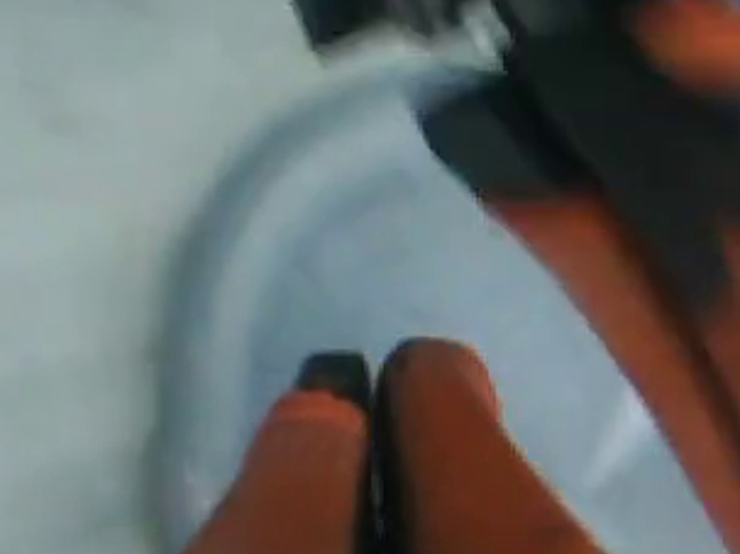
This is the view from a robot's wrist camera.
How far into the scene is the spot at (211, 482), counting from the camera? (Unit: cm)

30cm

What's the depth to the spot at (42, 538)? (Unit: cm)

28cm

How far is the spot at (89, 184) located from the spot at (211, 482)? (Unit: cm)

9cm

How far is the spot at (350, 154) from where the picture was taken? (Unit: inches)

14in

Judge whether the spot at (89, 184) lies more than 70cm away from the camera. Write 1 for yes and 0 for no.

0

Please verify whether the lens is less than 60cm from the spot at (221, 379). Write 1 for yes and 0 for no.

1

